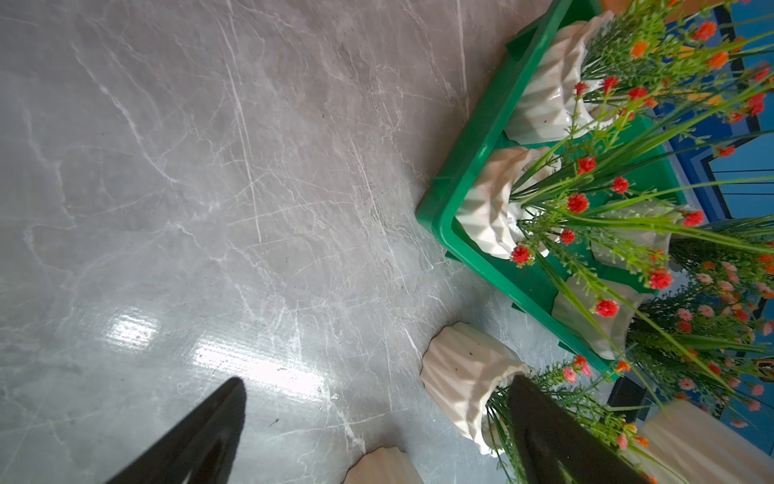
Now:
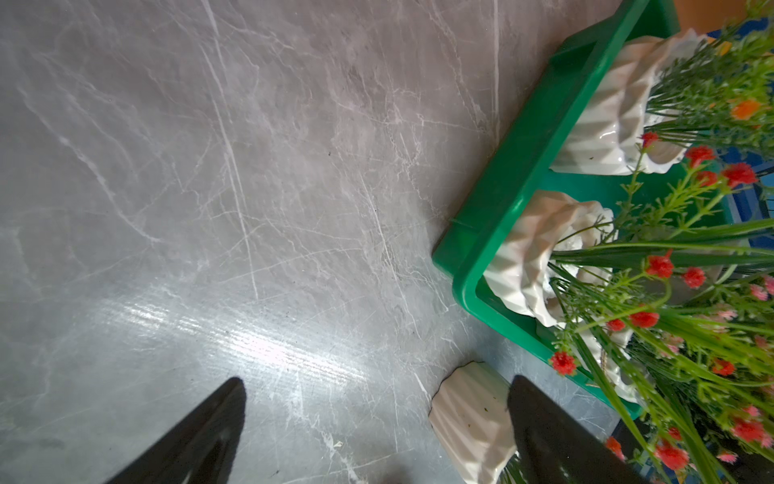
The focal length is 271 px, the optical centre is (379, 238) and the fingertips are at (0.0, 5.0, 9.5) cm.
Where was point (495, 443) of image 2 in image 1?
[480, 379]
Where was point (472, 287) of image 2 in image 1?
[448, 222]
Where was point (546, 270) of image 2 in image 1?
[509, 202]
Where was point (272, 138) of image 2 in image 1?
[275, 99]
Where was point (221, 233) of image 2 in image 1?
[230, 179]
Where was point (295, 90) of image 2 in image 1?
[294, 60]
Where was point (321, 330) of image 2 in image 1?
[317, 278]
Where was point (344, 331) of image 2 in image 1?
[339, 281]
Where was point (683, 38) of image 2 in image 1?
[603, 18]
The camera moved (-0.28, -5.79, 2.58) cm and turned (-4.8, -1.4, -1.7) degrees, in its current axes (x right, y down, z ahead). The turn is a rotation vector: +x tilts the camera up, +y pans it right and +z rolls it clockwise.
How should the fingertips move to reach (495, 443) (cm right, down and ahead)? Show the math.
Same point in image 1: (480, 379)
Lens distortion: small
Without the rotation = (480, 379) rotated by (4.8, 1.4, 1.7) degrees = (480, 355)
Shift in y = 355 - 443 = -88 px
Pixels from centre = 355 - 238 = 117 px
Depth = (focal length × move down - pixels from centre × move ahead) / shift = (271 × (-5.79) - 117 × 2.58) / (-88) = (-1569.09 - 301.86) / (-88) = -1870.95 / (-88) = 21.3 cm
Right of the camera ≈ 9.1 cm
Down from the camera ≈ 15.1 cm
From the fingertips = (right, down, depth) - fingertips = (9.1, 15.1, 21.3) - (0.0, 5.0, 9.5) = (9.1, 10.1, 11.8) cm
Between the fingers? no
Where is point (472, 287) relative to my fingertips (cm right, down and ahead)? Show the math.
Same point in image 1: (448, 222)
Lens distortion: small
Without the rotation = (448, 222) rotated by (4.8, 1.4, 1.7) degrees = (456, 201)
Shift in y = 201 - 287 = -86 px
Pixels from centre = 201 - 238 = -37 px
Depth = (focal length × move down - pixels from centre × move ahead) / shift = (271 × (-5.79) - (-37) × 2.58) / (-86) = (-1569.09 - (-95.46)) / (-86) = -1473.63 / (-86) = 17.1 cm
Right of the camera ≈ 5.9 cm
Down from the camera ≈ 2.9 cm
From the fingertips = (right, down, depth) - fingertips = (5.9, 2.9, 17.1) - (0.0, 5.0, 9.5) = (5.9, -2.1, 7.6) cm
Between the fingers? no
